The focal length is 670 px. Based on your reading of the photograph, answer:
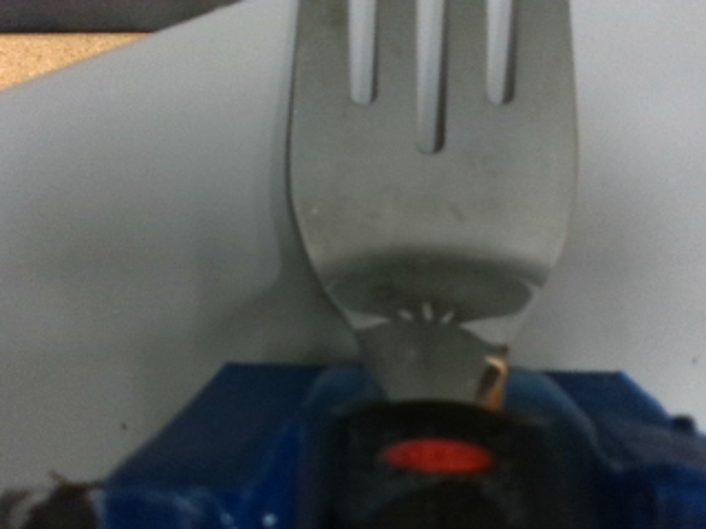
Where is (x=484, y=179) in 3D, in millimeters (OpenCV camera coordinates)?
(16, -11, 89)

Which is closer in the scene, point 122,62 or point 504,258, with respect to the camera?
point 504,258

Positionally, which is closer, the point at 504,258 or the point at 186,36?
the point at 504,258

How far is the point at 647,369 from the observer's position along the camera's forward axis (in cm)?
9.5

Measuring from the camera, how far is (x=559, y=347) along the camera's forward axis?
9.6 cm

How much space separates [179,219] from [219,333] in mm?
19

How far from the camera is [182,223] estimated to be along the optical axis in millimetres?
101

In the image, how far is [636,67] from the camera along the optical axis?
105 millimetres

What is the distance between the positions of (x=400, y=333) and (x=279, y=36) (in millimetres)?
58

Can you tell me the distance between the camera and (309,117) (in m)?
0.092

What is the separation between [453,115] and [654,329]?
0.041 m

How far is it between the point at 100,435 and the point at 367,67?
64 millimetres

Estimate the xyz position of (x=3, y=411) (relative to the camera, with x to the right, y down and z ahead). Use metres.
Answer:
(-0.051, 0.021, 0.096)

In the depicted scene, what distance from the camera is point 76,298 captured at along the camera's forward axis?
0.326 feet

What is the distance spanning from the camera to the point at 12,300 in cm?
10.0

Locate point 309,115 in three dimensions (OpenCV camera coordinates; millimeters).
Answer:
(-7, -20, 92)

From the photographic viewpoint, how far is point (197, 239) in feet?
0.329

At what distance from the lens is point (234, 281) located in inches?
3.86

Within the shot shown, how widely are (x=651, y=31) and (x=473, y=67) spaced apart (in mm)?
34
